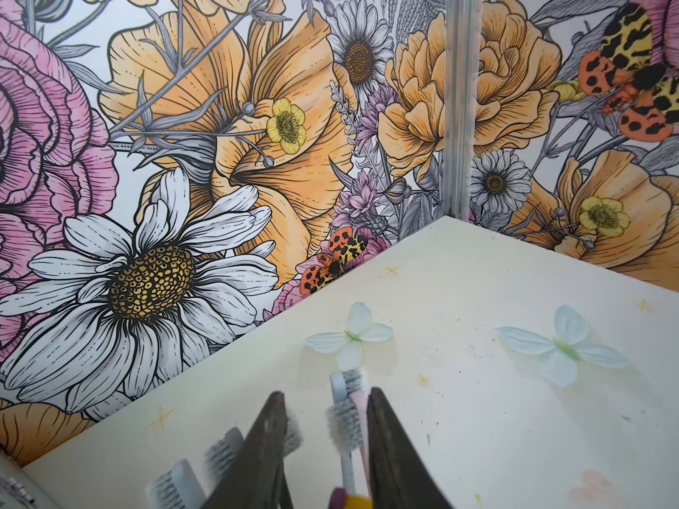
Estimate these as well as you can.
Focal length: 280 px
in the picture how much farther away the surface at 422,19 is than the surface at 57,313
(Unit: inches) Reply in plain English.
Seen from the camera, the surface at 422,19 lies further off than the surface at 57,313 by about 5.9 inches.
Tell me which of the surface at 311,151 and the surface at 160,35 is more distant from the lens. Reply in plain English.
As for the surface at 311,151 and the surface at 160,35, the farther away is the surface at 311,151.
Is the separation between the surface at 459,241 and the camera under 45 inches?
Yep.
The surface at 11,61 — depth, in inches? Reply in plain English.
The camera is separated from the surface at 11,61 by 8.8 inches.
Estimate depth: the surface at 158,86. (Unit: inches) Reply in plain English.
The surface at 158,86 is at a depth of 11.2 inches.
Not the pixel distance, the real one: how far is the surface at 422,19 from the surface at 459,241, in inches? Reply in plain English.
From the surface at 422,19 to the surface at 459,241 it is 13.8 inches.
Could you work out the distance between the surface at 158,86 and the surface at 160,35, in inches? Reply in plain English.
The Euclidean distance from the surface at 158,86 to the surface at 160,35 measures 1.7 inches.
